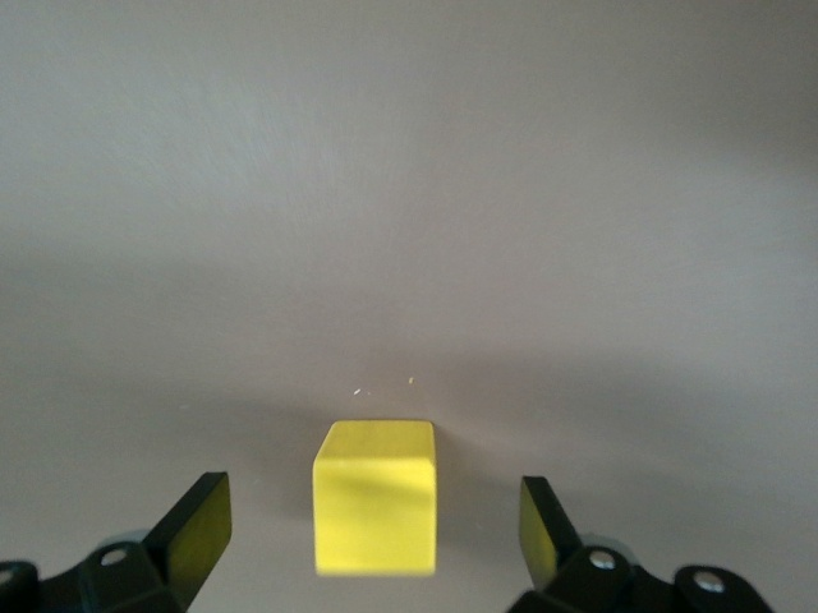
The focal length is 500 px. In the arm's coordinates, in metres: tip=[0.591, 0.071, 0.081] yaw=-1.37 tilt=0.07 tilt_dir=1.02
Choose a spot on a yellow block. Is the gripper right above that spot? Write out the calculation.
Yellow block: pixel (376, 497)
Going straight down, the gripper lands at: (392, 437)
Offset right in the picture ≈ -0.005 m
Offset up in the picture ≈ -0.019 m
Picture right, in the arm's axes = (cos(yaw), sin(yaw)) = (cos(-1.37), sin(-1.37)) = (0.199, -0.980)
Picture up, in the arm's axes = (-sin(yaw), cos(yaw)) = (0.980, 0.199)
Move = offset right * picture right + offset up * picture up = -0.005 * (0.199, -0.980) + (-0.019) * (0.980, 0.199) = (-0.020, 0.001) m
Goal = tip + move = (0.591, 0.071) + (-0.020, 0.001) = (0.571, 0.072) m
Length of the move = sqrt((-0.020)^2 + 0.001^2) = 0.02002 m
Lined up (within 0.02 m)? 0.02002 >= 0.02, so no
